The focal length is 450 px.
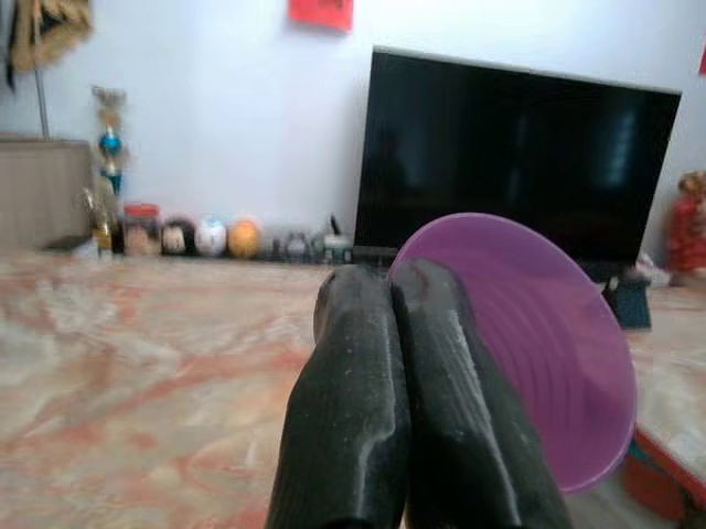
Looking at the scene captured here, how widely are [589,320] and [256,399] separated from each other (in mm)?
369

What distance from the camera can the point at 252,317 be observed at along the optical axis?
62.7 cm

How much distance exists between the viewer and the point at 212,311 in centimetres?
63.7

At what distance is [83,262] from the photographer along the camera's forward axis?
0.83 metres

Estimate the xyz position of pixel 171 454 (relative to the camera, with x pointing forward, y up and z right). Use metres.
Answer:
(0.358, -0.152, -0.147)

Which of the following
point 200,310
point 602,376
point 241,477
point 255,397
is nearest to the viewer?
point 602,376

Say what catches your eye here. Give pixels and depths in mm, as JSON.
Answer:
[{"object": "purple bowl", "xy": [542, 343], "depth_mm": 140}]

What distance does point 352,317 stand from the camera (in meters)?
0.07

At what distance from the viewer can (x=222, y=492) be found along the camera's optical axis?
0.32 meters

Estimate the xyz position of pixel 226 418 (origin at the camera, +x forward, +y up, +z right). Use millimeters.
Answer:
(408, -140, -117)

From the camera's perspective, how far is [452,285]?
3.36 inches

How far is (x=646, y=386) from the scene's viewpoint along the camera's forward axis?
523mm

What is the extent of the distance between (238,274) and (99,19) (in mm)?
1021

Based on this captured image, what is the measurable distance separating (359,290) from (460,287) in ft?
0.07

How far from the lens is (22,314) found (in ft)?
1.91

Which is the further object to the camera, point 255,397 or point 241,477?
point 255,397

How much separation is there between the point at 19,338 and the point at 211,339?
21.6 cm

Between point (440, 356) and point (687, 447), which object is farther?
point (687, 447)
